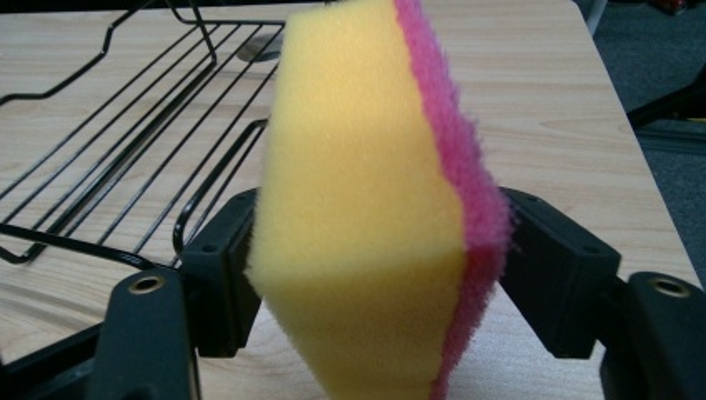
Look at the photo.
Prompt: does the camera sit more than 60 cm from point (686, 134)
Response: yes

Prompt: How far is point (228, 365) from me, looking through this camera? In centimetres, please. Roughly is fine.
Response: approx. 14 cm

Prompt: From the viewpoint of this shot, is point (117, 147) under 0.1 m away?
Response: no

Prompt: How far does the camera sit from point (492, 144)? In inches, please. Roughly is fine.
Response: approx. 8 in

